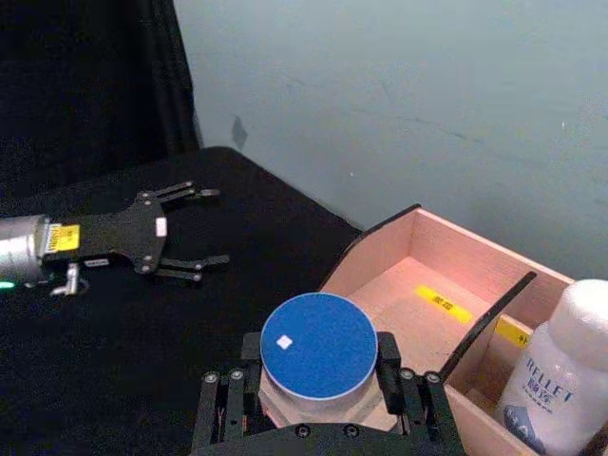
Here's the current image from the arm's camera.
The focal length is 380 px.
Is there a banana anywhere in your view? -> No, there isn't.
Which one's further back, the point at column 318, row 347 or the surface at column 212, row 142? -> The surface at column 212, row 142
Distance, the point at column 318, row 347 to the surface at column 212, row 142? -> 84.2 cm
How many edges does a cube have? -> A cube has 12 edges.
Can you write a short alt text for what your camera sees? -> A robot gripper holds a blue-topped container near a divided box, with another robot arm resting over a black surface.
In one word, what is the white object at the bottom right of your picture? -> Bottle
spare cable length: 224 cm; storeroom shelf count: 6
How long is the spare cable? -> The spare cable is 224 cm long.
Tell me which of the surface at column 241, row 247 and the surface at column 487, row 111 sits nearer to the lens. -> The surface at column 487, row 111
